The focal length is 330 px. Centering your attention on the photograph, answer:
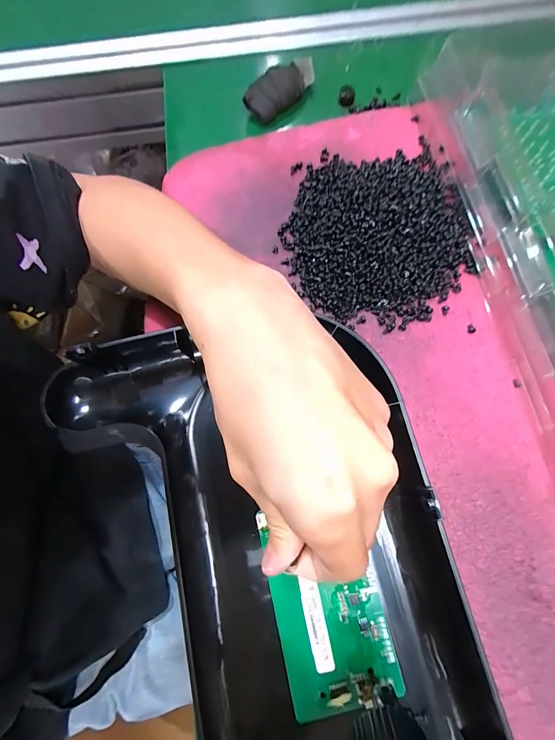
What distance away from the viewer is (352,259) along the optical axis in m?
0.23

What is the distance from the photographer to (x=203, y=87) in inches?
13.01

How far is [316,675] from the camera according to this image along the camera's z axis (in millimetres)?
182

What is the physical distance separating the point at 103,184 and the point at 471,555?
1.157 ft

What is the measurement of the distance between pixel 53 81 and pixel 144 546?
491mm

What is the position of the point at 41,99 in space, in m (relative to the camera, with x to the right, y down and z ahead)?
(-0.248, -0.284, 0.348)

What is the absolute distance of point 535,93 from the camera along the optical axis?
245 millimetres

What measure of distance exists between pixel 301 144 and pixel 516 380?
0.799 feet

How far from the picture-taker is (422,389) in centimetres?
22.6

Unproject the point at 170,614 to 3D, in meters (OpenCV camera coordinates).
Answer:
(-0.116, 0.267, 0.361)

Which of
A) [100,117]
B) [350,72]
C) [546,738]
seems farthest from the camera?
[100,117]

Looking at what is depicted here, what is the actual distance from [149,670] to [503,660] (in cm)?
32.9

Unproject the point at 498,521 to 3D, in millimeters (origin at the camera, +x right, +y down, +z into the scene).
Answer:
(138, 94, 206)

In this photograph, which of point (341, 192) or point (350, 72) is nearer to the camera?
point (341, 192)

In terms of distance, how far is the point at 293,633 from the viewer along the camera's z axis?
0.19 m

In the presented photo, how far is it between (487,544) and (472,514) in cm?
1.8

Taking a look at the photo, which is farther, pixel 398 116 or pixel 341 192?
pixel 398 116

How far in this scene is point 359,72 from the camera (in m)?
0.31

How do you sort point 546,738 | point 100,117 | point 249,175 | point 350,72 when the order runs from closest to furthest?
1. point 546,738
2. point 249,175
3. point 350,72
4. point 100,117

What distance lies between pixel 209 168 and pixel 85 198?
10.1 cm

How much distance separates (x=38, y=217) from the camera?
0.22 metres

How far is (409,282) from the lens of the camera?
238mm
